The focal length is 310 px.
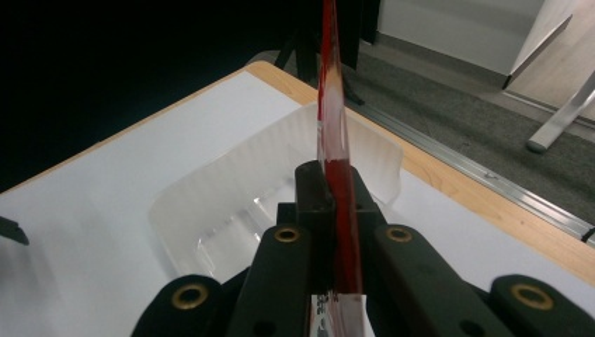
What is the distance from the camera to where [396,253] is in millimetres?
65

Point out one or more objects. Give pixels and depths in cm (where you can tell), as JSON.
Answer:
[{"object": "packet", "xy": [331, 106]}, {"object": "tub", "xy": [267, 190], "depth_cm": 40.0}]

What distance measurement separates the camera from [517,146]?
127.2 cm

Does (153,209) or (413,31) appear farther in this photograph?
(413,31)

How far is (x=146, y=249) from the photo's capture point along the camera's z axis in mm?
363

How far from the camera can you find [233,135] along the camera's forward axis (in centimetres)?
48.8

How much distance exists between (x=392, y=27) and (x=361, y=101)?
574 millimetres

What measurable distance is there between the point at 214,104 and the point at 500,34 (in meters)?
1.45

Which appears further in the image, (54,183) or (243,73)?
(243,73)

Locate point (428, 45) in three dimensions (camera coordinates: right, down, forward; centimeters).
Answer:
(72.1, -67.1, 166.3)

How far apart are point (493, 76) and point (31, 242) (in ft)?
5.94

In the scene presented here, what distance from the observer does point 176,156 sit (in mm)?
466

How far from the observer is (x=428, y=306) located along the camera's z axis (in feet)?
0.17

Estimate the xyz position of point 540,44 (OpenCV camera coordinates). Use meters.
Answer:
(1.271, -0.645, 1.577)

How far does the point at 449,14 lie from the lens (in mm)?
1488

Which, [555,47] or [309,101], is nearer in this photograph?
[309,101]

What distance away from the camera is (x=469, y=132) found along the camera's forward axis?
1348mm

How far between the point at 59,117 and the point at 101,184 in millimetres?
588
